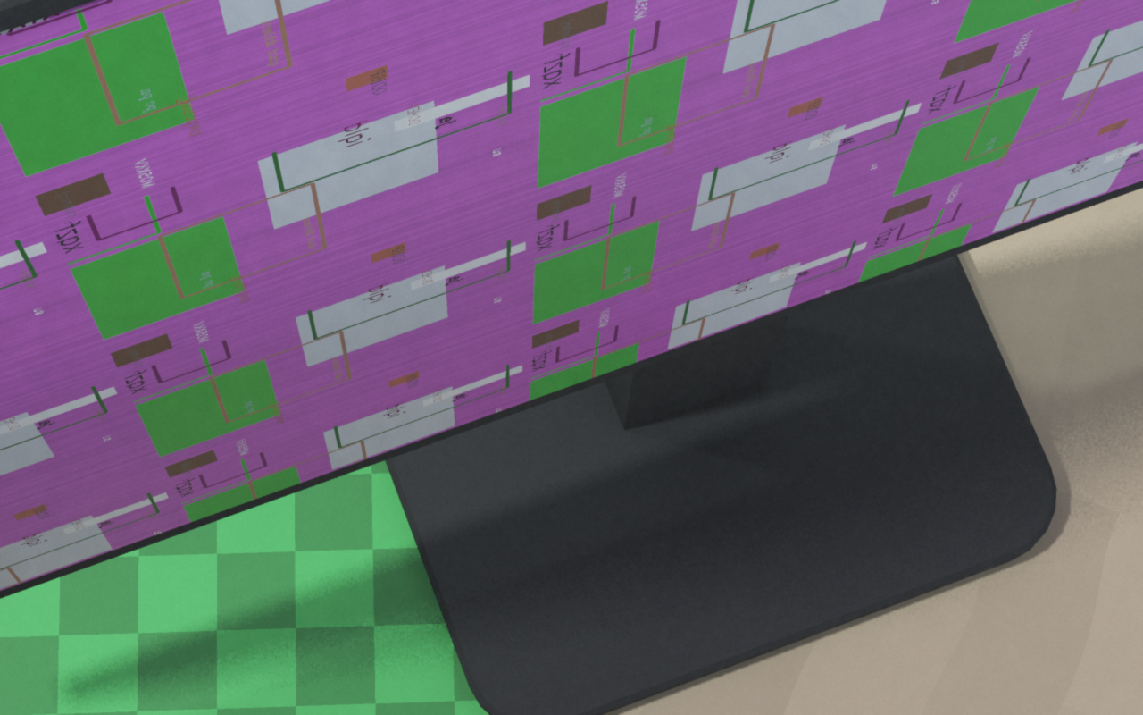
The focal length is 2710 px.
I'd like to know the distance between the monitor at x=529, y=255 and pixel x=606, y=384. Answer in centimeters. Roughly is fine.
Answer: 26
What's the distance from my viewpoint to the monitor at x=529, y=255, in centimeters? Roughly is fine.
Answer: 70
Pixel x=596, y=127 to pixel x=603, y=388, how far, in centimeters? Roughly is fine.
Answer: 34
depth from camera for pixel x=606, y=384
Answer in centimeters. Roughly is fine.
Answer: 96
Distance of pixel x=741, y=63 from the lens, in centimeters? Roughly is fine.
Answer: 63
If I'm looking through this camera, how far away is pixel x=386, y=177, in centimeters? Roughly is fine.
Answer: 61
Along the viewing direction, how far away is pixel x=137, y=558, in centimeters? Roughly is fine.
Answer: 95
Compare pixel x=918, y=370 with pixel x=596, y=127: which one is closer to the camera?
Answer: pixel x=596, y=127
